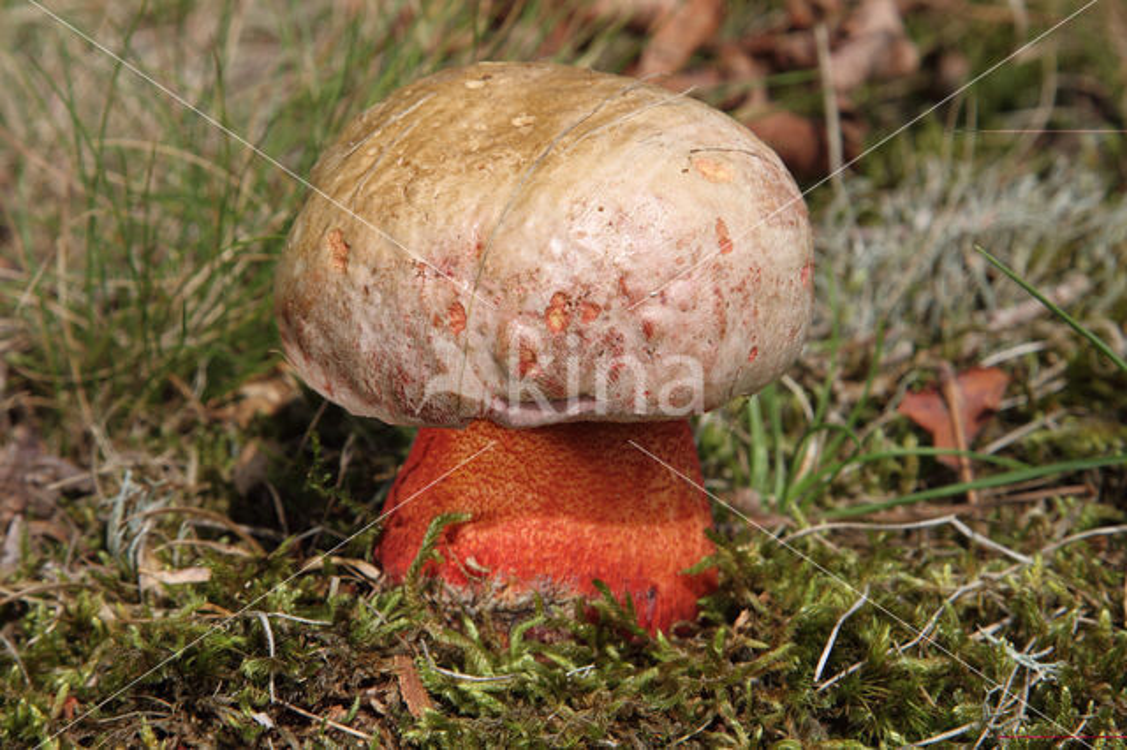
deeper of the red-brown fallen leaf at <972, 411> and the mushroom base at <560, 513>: red-brown fallen leaf
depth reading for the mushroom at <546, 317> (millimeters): 228
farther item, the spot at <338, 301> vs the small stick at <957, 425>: small stick at <957, 425>
